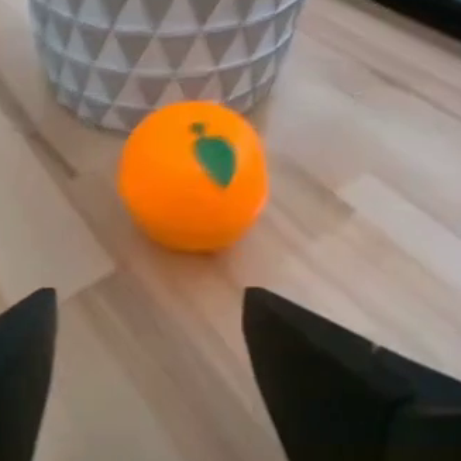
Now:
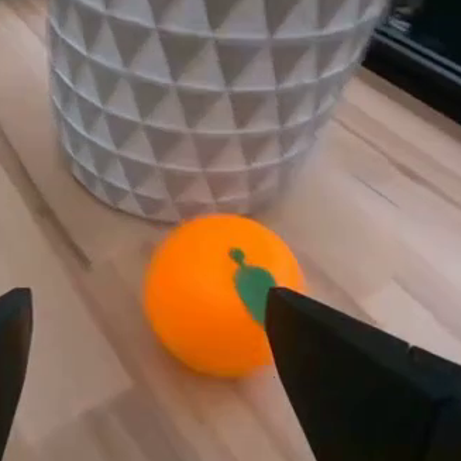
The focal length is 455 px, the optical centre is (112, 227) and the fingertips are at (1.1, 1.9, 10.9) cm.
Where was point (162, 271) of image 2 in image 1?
[133, 154]
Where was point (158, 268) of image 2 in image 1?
[129, 152]
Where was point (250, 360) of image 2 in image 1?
[217, 225]
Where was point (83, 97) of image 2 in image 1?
[58, 15]
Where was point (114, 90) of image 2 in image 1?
[85, 2]
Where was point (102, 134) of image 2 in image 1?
[78, 50]
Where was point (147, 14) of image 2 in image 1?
out of view
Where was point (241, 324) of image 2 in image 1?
[205, 189]
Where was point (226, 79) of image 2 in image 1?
out of view
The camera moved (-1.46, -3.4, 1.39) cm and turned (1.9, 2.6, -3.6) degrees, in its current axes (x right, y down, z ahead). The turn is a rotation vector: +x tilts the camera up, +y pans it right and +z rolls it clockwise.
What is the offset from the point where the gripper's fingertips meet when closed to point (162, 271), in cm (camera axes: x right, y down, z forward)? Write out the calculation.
Match in image 1: (133, 154)
Lens distortion: small
Without the rotation = (133, 154) rotated by (-1.9, -2.6, 3.6) degrees = (116, 170)
Disparity in y = 170 − 271 = -101 px
Pixels from centre = 170 − 227 = -57 px
Depth = (focal length × move down − pixels from centre × move ahead) ÷ disparity = (455 × (-3.4) − (-57) × 1.39) ÷ (-101) = (-1547 − (-79.23)) ÷ (-101) = -1467.77 ÷ (-101) = 14.5 cm
Right of the camera = (x − centre x) × depth ÷ focal length = (162 − 112) × 14.5 ÷ 455 = 1.6 cm
Down from the camera = (y − centre y) × depth ÷ focal length = (271 − 227) × 14.5 ÷ 455 = 1.4 cm
From the fingertips = (right, down, depth) − fingertips = (1.6, 1.4, 14.5) − (1.1, 1.9, 10.9) = (0.5, -0.5, 3.6) cm
Would the fingertips close on that exact spot? no
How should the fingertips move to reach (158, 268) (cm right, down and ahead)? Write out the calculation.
Match in image 1: (129, 152)
Lens distortion: small
Without the rotation = (129, 152) rotated by (-1.9, -2.6, 3.6) degrees = (112, 168)
Disparity in y = 168 − 268 = -100 px
Pixels from centre = 168 − 227 = -59 px
Depth = (focal length × move down − pixels from centre × move ahead) ÷ disparity = (455 × (-3.4) − (-59) × 1.39) ÷ (-100) = (-1547 − (-82.01)) ÷ (-100) = -1464.99 ÷ (-100) = 14.6 cm
Right of the camera = (x − centre x) × depth ÷ focal length = (158 − 112) × 14.6 ÷ 455 = 1.5 cm
Down from the camera = (y − centre y) × depth ÷ focal length = (268 − 227) × 14.6 ÷ 455 = 1.3 cm
From the fingertips = (right, down, depth) − fingertips = (1.5, 1.3, 14.6) − (1.1, 1.9, 10.9) = (0.4, -0.6, 3.7) cm
Would the fingertips close on that exact spot? no
